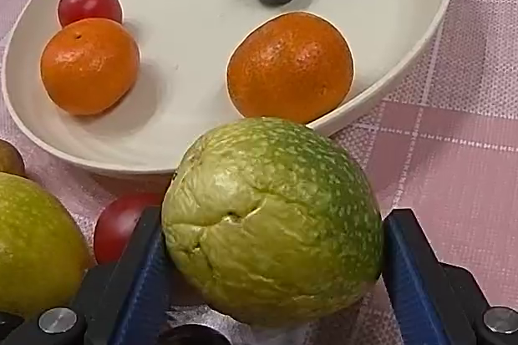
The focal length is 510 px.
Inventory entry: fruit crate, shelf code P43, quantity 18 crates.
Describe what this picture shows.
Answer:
A gripper's two fingers are on either side of a wrinkled green fruit, near a white plate with orange citrus fruits and other fruit on a pink checked cloth.
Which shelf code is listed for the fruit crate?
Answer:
The shelf code is P43.
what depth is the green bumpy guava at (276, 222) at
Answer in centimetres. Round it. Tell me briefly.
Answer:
Its depth is about 10 cm.
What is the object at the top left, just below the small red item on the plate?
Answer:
It is a small orange citrus fruit, like a mandarin.
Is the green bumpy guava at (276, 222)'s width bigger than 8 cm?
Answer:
Nope
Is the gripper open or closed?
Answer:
The gripper is partly open, with its fingers closed around a fruit.
